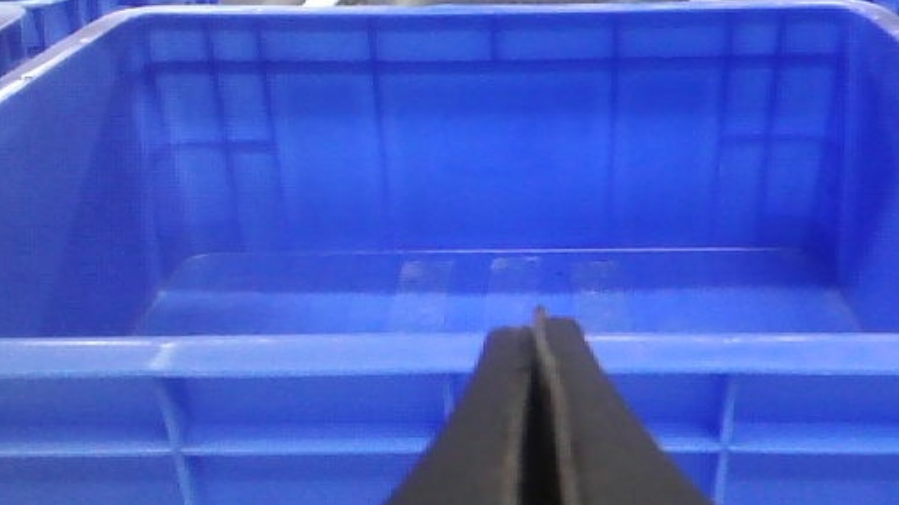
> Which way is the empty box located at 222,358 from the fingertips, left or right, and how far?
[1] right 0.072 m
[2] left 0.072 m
[2] left 0.072 m
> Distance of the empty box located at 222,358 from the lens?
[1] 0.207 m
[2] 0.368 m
[1] 0.207 m
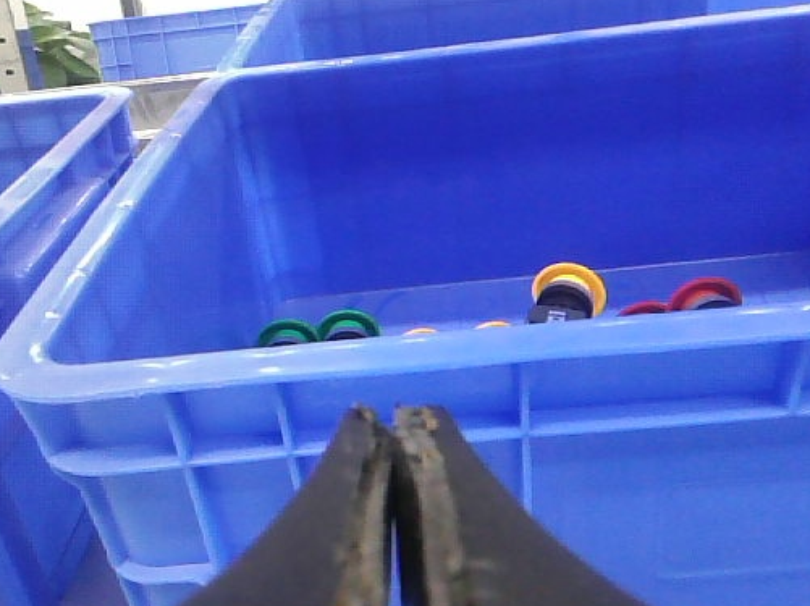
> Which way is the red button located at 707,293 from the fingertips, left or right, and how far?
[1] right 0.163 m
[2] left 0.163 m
[1] right 0.163 m
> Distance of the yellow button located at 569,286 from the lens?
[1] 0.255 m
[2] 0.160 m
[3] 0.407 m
[3] 0.407 m
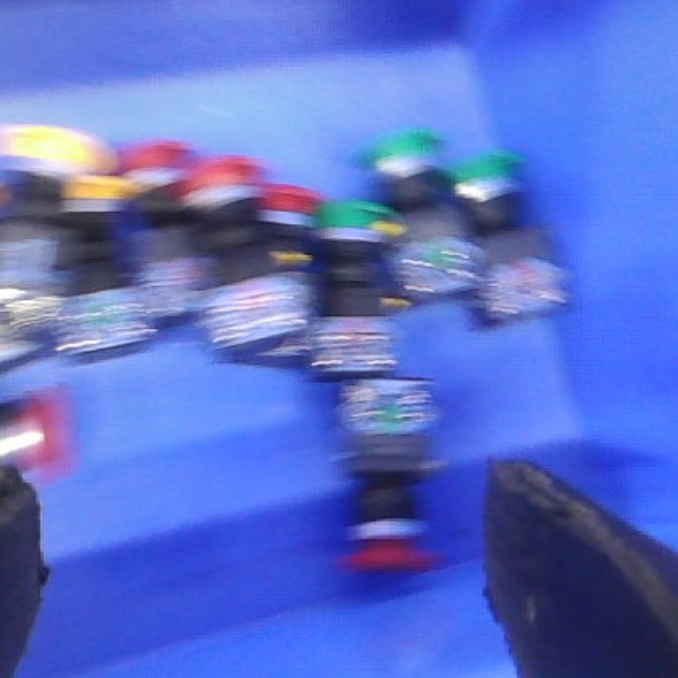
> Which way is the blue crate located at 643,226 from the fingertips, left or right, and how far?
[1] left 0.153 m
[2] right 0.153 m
[2] right 0.153 m
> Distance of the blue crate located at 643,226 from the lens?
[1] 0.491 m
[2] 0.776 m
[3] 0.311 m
[3] 0.311 m
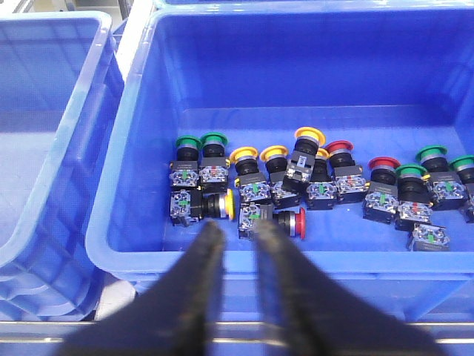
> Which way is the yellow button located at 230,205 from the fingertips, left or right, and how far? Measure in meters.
Left 0.004 m.
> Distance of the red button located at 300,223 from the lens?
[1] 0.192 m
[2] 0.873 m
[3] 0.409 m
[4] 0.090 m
[3] 0.409 m
